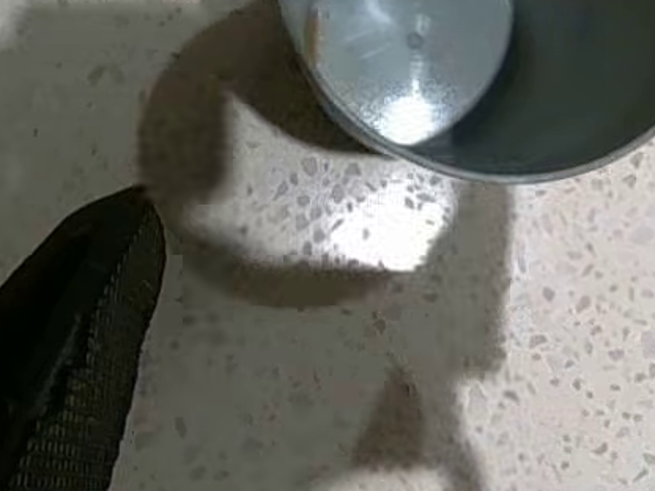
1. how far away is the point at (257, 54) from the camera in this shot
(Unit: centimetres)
26.8 centimetres.
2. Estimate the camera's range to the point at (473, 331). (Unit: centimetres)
27.4 centimetres.
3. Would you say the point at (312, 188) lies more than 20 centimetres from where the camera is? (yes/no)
Yes.
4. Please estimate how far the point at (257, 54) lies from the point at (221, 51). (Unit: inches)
0.4 inches.
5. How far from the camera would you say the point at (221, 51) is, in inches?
10.5 inches.
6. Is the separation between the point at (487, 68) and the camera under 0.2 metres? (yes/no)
No.
